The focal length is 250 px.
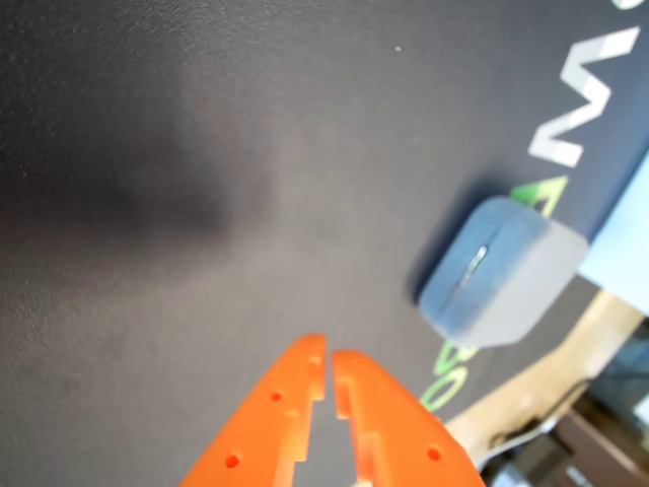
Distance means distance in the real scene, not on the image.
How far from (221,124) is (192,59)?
0.02m

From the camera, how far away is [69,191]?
3.72 inches

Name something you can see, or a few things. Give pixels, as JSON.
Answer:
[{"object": "usb", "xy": [502, 272]}]

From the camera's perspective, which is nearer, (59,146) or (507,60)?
(59,146)

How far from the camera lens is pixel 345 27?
0.11m

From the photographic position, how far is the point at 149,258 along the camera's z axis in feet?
0.38

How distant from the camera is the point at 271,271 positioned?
0.482 ft

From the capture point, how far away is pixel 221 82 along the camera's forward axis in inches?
4.00

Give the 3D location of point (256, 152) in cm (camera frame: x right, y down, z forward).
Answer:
(-2.9, -4.3, 11.8)

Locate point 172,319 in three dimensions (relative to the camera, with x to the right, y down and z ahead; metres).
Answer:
(-0.077, 0.041, 0.133)

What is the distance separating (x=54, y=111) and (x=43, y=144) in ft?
0.04

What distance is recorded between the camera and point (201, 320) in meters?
0.14

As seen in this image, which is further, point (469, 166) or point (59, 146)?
point (469, 166)

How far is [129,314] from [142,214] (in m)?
0.05

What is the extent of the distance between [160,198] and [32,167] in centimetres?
4.1

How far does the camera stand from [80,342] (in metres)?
0.12

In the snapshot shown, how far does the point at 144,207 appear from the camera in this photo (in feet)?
0.35
